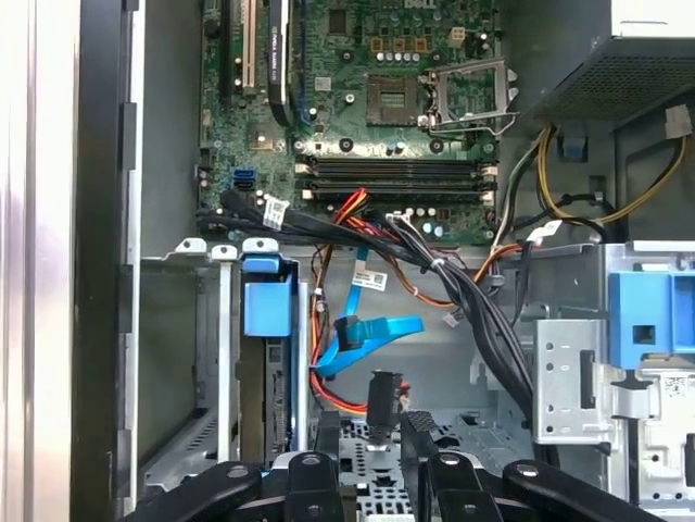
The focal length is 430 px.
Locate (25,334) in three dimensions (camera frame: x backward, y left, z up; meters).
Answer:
(-0.366, 0.274, -0.059)

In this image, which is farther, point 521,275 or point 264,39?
point 264,39

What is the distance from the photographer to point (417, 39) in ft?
1.153

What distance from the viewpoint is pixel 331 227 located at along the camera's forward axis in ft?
0.913

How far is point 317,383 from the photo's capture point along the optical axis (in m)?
0.276

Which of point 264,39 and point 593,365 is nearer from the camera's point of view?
point 593,365

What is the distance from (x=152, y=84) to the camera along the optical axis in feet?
0.831

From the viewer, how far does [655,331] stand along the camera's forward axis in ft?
0.655

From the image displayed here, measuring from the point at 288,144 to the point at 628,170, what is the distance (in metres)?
0.282

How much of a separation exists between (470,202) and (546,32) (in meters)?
0.129

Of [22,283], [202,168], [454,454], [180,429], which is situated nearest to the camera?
[454,454]

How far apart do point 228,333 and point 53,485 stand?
288mm

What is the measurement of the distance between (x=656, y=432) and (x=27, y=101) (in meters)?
0.509

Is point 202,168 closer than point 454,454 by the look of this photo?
No

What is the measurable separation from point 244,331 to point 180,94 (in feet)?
0.637

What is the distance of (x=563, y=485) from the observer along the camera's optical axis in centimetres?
10.2

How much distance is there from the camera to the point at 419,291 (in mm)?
363

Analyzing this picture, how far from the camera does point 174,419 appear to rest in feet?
0.970

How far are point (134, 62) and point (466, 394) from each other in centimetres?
33.3

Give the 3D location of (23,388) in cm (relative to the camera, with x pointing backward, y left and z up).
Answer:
(-36.5, 27.5, -10.5)

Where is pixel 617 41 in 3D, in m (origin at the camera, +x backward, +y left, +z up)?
(-0.221, -0.141, 0.116)

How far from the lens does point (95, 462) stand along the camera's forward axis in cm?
19.1

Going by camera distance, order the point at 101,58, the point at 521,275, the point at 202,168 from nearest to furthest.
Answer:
the point at 101,58
the point at 521,275
the point at 202,168
